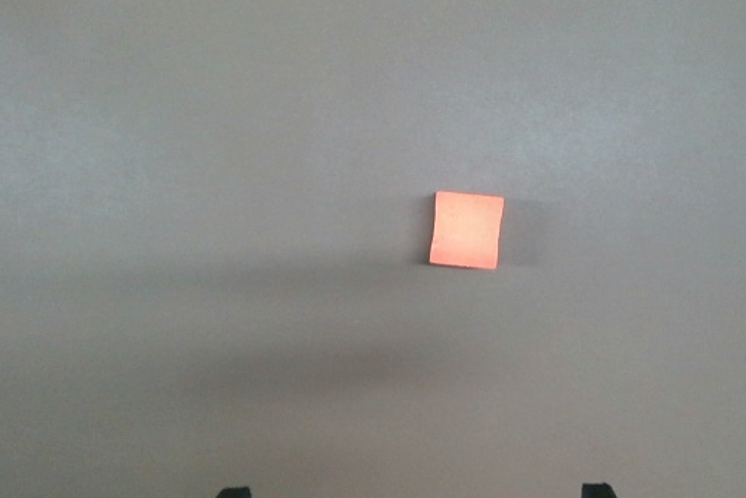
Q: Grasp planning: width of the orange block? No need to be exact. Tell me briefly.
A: Best guess: 6 centimetres.
